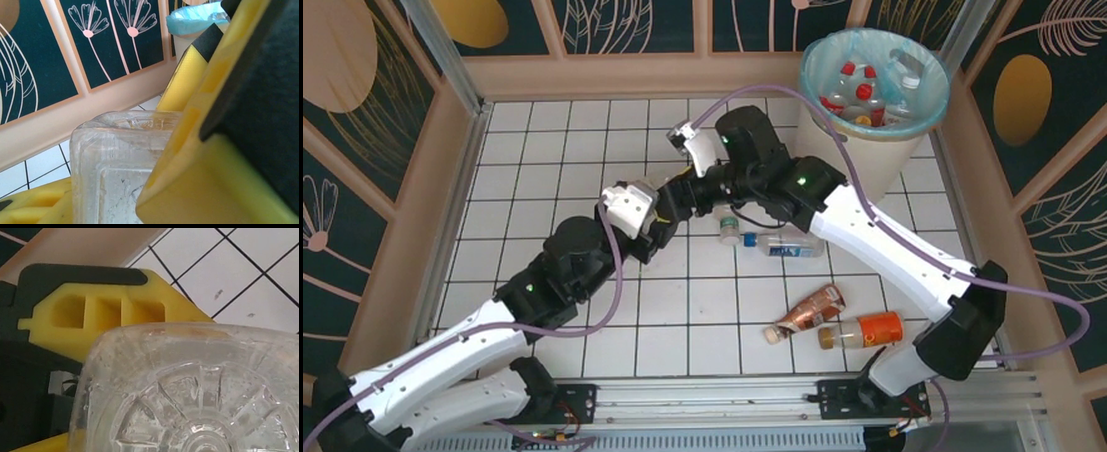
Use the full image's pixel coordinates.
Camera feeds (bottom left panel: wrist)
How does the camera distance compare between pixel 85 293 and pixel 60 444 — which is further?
pixel 85 293

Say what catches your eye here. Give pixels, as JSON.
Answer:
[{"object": "clear bottle", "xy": [205, 439]}]

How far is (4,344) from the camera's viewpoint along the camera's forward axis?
0.12 metres

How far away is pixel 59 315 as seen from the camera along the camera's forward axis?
4.54 inches

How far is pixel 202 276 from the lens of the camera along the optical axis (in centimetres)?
52.6

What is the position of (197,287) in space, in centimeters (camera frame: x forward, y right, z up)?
(52.2, 7.0, 7.6)

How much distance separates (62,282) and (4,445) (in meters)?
0.06

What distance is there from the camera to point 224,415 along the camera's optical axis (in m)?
0.07

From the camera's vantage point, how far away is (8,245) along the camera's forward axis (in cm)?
61.4

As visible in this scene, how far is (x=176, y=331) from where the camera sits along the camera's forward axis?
8.1 centimetres

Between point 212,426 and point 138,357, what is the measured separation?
21 mm

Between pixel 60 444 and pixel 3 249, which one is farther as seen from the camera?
pixel 3 249

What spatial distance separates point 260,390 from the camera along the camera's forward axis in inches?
2.91

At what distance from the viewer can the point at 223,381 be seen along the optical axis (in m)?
0.08

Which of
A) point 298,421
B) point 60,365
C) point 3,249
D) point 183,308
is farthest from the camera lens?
point 3,249

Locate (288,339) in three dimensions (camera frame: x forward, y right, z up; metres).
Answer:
(0.077, 0.030, 0.000)
